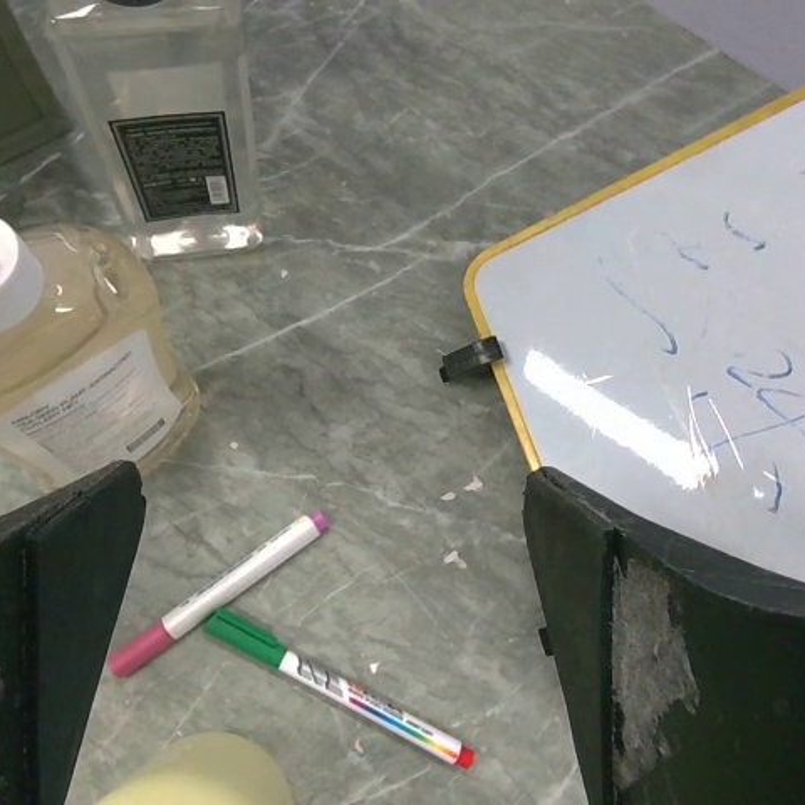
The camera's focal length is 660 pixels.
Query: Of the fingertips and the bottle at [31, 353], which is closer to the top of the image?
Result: the bottle at [31, 353]
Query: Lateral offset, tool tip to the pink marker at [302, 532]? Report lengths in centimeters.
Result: left by 2.5 centimeters
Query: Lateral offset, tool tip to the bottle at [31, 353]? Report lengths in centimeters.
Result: left by 10.0 centimeters
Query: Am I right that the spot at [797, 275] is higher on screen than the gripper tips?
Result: yes
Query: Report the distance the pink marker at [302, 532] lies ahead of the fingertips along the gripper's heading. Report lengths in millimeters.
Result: about 77 millimeters
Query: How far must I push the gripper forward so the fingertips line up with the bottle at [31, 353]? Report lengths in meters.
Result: about 0.060 meters
